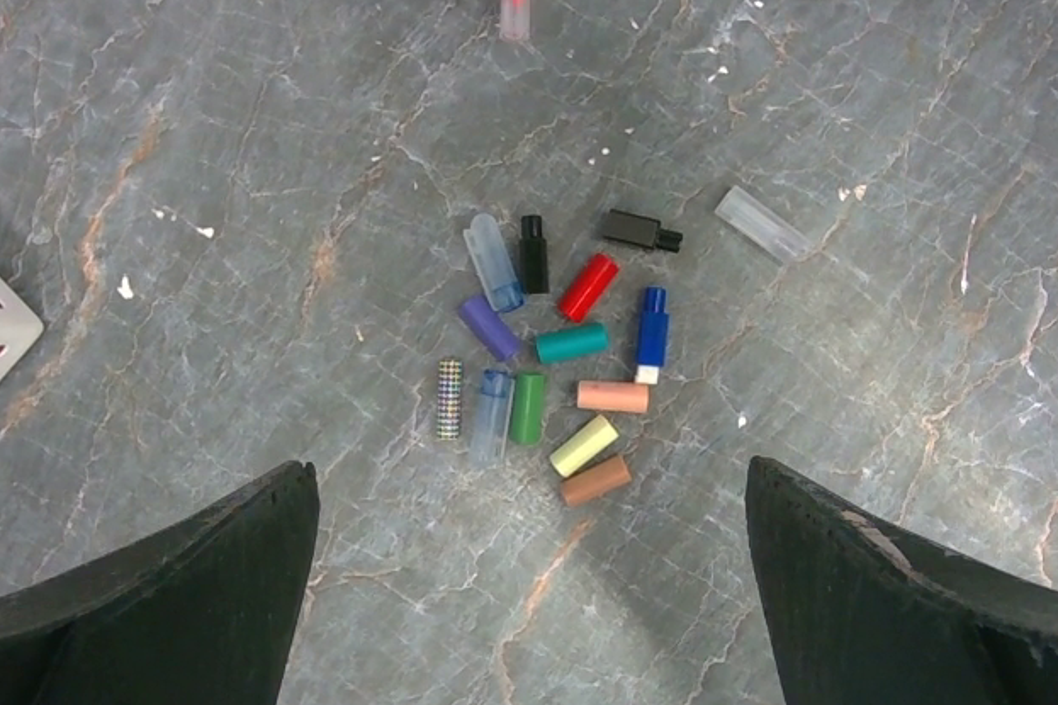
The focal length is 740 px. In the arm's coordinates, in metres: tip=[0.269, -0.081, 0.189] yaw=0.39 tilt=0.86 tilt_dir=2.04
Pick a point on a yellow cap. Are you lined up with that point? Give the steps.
Yellow cap: at (593, 439)
Going straight down, the gripper lands at: (572, 415)
Offset right in the picture ≈ 0.010 m
Offset up in the picture ≈ -0.010 m
Picture right, in the arm's axes = (cos(yaw), sin(yaw)) = (cos(0.39), sin(0.39)) = (0.925, 0.380)
Picture up, in the arm's axes = (-sin(yaw), cos(yaw)) = (-0.380, 0.925)
Move = offset right × picture right + offset up × picture up = 0.010 × (0.925, 0.380) + (-0.010) × (-0.380, 0.925) = (0.013, -0.005) m
Goal = tip + move = (0.269, -0.081) + (0.013, -0.005) = (0.282, -0.086) m
Distance to move = √(0.013² + (-0.005)²) = 0.014 m
Lined up (within 0.02 m)? 0.014 < 0.02, so yes
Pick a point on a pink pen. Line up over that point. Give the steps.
Pink pen: at (513, 22)
Going straight down, the gripper lands at: (572, 415)
Offset right in the picture ≈ -0.023 m
Offset up in the picture ≈ 0.172 m
Picture right, in the arm's axes = (cos(yaw), sin(yaw)) = (cos(0.39), sin(0.39)) = (0.925, 0.380)
Picture up, in the arm's axes = (-sin(yaw), cos(yaw)) = (-0.380, 0.925)
Move = offset right × picture right + offset up × picture up = -0.023 × (0.925, 0.380) + 0.172 × (-0.380, 0.925) = (-0.087, 0.150) m
Goal = tip + move = (0.269, -0.081) + (-0.087, 0.150) = (0.182, 0.069) m
Distance to move = √((-0.087)² + 0.150²) = 0.173 m
Lined up to begin with (within 0.02 m)? 0.173 ≥ 0.02, so no
